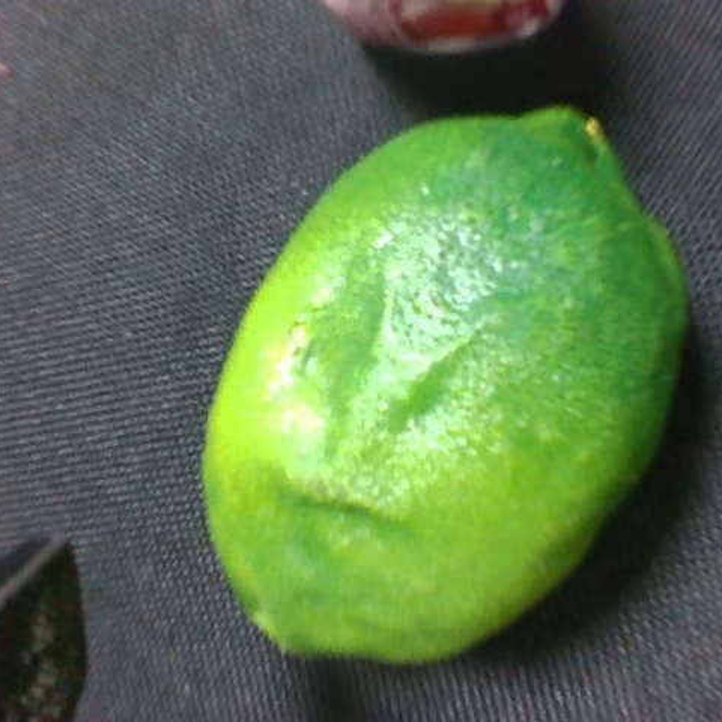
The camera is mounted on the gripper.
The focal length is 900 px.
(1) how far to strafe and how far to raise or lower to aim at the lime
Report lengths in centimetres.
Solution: right 0.2; up 2.9
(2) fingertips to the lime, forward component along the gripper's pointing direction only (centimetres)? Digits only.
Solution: 0.5
